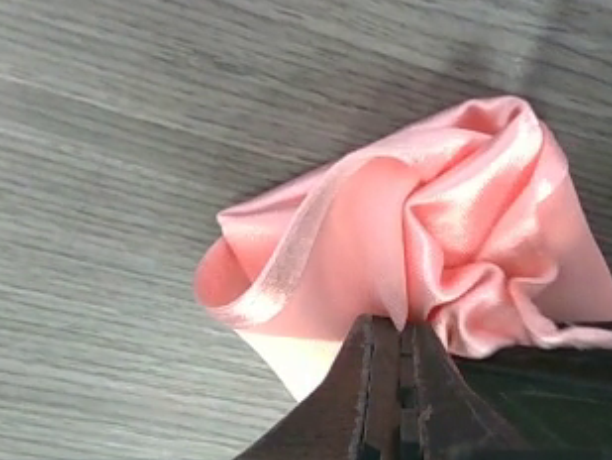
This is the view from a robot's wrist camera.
am i right that the spot at pixel x=401, y=106 is further from camera than the spot at pixel x=171, y=439
Options: No | Yes
Answer: No
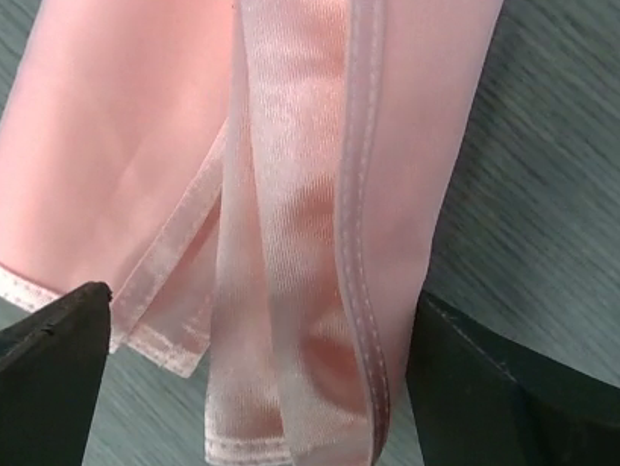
am i right that the spot at pixel x=473, y=293 is further from camera than the spot at pixel x=241, y=160
Options: No | Yes
Answer: Yes
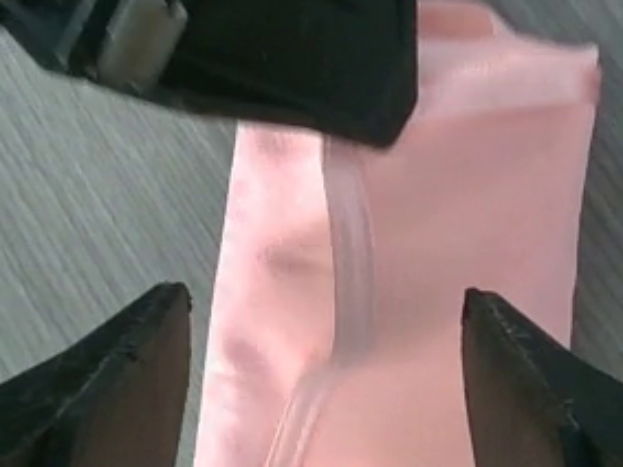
am i right that the spot at pixel x=525, y=461 is further from camera than the spot at pixel x=307, y=283
Options: No | Yes
Answer: No
